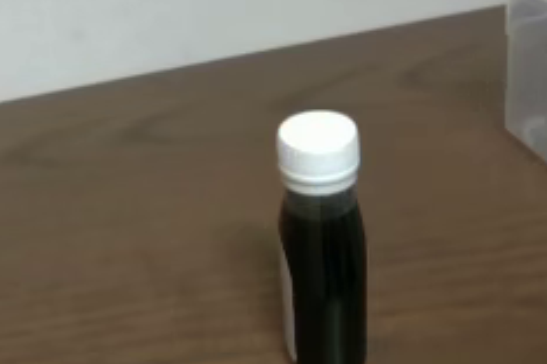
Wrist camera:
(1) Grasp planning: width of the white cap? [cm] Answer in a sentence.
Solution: The true width of the white cap is 2.9 centimetres.
